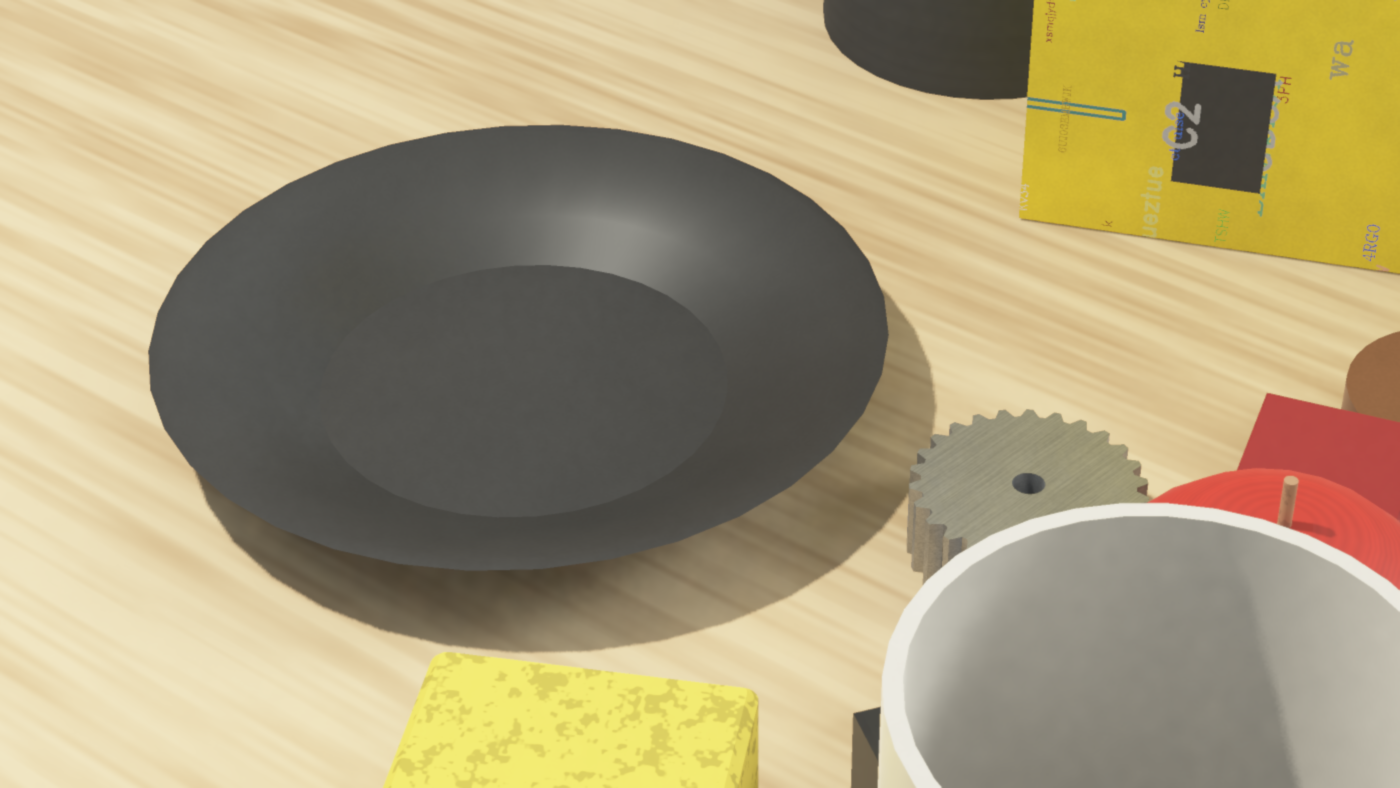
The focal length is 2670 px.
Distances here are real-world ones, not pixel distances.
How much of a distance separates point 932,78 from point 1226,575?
0.312 m

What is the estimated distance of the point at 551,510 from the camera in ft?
1.884

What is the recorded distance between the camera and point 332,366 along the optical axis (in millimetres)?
615

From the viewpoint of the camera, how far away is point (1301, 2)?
60.7cm

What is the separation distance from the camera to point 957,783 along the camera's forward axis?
0.436 metres

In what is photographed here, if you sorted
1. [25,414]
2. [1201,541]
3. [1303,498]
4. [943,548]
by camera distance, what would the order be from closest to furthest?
1. [1201,541]
2. [1303,498]
3. [943,548]
4. [25,414]

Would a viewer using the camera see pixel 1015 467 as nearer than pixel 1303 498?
No

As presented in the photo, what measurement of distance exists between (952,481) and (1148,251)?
0.123 metres

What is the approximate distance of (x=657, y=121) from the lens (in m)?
0.703

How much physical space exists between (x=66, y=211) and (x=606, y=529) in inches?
7.82

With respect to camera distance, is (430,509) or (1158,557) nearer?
(1158,557)

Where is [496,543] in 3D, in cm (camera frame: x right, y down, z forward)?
(-4.2, 3.1, 55.1)

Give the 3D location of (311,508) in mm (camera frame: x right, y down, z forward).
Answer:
(-81, 24, 558)

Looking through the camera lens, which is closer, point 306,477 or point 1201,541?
point 1201,541

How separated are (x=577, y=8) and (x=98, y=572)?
25.2 centimetres

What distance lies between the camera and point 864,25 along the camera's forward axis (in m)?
0.714

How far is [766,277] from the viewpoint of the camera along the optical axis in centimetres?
62.6

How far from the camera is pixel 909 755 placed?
1.230ft

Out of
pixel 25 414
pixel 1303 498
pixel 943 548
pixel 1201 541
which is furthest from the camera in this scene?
pixel 25 414

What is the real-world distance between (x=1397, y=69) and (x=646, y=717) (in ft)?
0.825

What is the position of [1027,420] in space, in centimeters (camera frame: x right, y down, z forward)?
(7.0, 0.6, 57.4)

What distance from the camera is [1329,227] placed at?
64.1cm

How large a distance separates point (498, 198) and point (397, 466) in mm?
94
